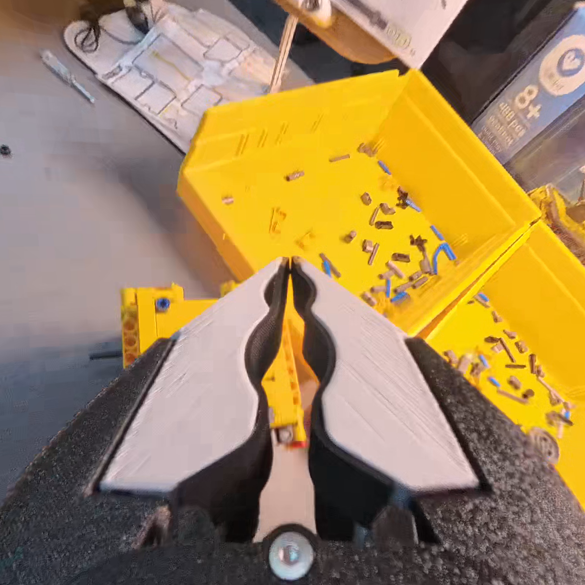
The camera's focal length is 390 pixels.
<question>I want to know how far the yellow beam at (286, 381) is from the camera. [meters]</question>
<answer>0.206</answer>
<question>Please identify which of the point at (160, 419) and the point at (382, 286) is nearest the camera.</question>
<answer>point at (160, 419)</answer>
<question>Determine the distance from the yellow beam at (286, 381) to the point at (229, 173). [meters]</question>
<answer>0.218</answer>
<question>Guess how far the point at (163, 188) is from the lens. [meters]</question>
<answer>0.365</answer>
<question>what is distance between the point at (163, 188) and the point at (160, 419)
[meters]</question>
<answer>0.327</answer>
